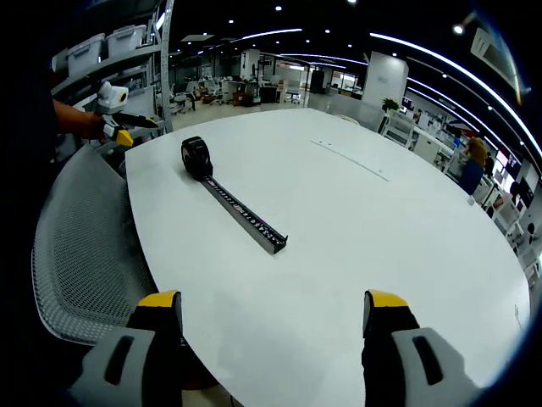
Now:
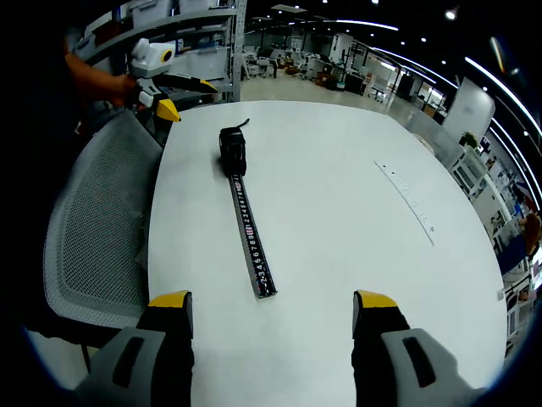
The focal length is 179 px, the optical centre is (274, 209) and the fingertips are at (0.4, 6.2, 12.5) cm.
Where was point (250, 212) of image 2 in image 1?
[231, 196]
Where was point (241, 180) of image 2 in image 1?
[212, 178]
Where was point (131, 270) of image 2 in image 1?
[132, 280]
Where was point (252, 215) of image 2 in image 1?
[235, 197]
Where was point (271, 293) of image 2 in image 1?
[282, 245]
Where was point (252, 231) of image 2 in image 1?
[241, 207]
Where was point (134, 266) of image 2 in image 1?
[134, 277]
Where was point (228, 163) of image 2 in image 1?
[194, 170]
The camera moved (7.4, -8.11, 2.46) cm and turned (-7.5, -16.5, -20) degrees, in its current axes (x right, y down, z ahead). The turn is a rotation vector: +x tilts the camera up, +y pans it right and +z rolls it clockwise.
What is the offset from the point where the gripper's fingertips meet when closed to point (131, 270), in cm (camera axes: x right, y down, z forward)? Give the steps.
Match in image 1: (132, 280)
Lens distortion: too large to triangulate
Depth ~ 20.6 cm
Right of the camera ~ -22.7 cm
Down from the camera ~ 9.6 cm
Offset = (right, down, depth) - fingertips = (-22.7, 9.6, 20.6) - (0.4, 6.2, 12.5) = (-23.1, 3.4, 8.1) cm
Is that point where the fingertips would close? no
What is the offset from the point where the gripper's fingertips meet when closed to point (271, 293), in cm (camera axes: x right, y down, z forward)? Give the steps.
Match in image 1: (282, 245)
Lens distortion: too large to triangulate
Depth ~ 21.9 cm
Right of the camera ~ -0.4 cm
Down from the camera ~ 11.1 cm
Offset = (right, down, depth) - fingertips = (-0.4, 11.1, 21.9) - (0.4, 6.2, 12.5) = (-0.8, 4.9, 9.4) cm
Is that point where the fingertips would close? no
